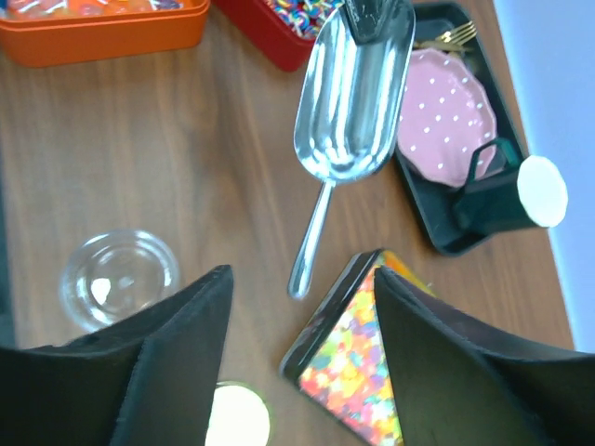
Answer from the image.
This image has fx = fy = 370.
* **the dark tray near x=430, y=197 distance along gripper axis:** 0.27 m.
* **the shiny metal scoop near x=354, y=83 ahead of fingertips along the approach axis:** 0.11 m.
* **approach-axis distance from fingertips to the orange tray near x=48, y=42:** 0.23 m.
* **the dark tray near x=430, y=197 lateral offset from jaws:** Right by 0.17 m.
* **lateral gap from the jaws to the orange tray near x=48, y=42:** Left by 0.22 m.
* **L/R of the shiny metal scoop w.r.t. gripper:** Right.
